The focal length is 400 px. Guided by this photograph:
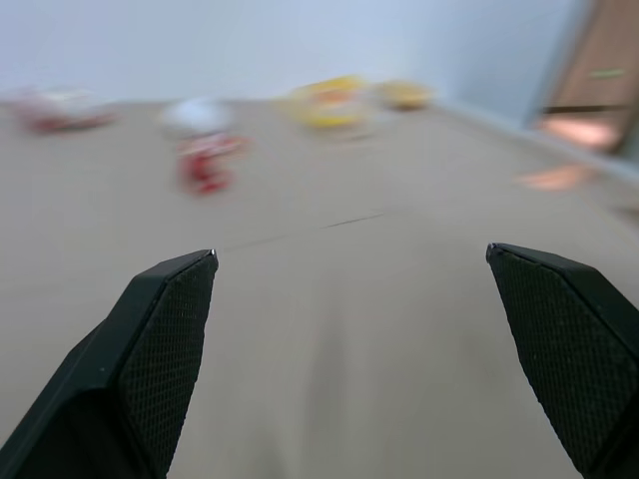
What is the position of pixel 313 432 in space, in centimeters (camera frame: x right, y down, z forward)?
(-0.3, 8.7, 17.6)

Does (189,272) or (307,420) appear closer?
(189,272)

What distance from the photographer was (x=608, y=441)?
61 mm

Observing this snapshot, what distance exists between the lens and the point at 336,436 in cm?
17.6

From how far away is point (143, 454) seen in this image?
0.061 meters

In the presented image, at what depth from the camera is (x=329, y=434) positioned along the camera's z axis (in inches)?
6.94

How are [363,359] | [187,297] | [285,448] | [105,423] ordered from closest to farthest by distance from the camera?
[105,423]
[187,297]
[285,448]
[363,359]

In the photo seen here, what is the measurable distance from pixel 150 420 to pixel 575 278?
79 millimetres

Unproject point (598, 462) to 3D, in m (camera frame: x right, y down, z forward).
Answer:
(0.045, 0.036, 0.062)

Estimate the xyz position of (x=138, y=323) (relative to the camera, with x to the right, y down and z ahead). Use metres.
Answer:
(-0.029, 0.014, 0.063)

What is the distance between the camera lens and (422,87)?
2.761 feet

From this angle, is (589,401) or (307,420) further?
(307,420)

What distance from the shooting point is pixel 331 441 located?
0.173 meters

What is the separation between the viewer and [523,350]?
8.5 cm

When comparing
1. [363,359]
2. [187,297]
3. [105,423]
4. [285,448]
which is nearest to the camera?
[105,423]

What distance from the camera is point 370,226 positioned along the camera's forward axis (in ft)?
1.181

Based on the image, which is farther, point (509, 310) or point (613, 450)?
point (509, 310)

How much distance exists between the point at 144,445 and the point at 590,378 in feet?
0.241

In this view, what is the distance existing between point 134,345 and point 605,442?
0.248 ft

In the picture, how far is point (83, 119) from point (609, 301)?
56.9cm

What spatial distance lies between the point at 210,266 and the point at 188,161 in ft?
1.185

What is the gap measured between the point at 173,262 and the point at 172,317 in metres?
0.017

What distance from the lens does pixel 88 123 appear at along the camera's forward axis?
1.621 feet
